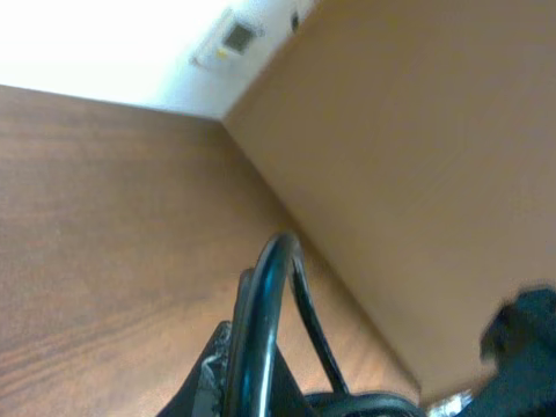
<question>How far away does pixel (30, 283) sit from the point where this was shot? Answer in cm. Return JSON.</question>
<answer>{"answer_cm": 37.5}</answer>
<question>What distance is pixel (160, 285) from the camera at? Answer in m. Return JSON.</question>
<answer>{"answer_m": 0.500}</answer>
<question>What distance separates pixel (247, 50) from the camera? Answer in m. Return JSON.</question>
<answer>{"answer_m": 0.840}</answer>
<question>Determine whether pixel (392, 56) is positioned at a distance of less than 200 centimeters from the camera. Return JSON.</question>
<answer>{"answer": true}</answer>
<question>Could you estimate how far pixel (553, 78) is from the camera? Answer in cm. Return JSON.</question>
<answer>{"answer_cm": 70.7}</answer>
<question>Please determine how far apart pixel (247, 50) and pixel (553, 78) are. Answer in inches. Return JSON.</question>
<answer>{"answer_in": 23.2}</answer>
